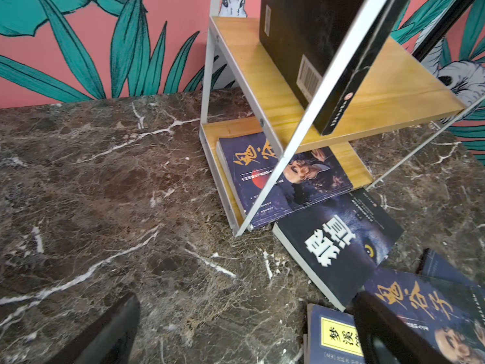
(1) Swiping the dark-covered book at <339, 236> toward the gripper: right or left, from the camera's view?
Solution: Left
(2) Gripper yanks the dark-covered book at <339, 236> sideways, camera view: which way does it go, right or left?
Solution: Left
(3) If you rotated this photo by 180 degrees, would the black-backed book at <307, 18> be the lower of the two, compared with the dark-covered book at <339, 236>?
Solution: Yes
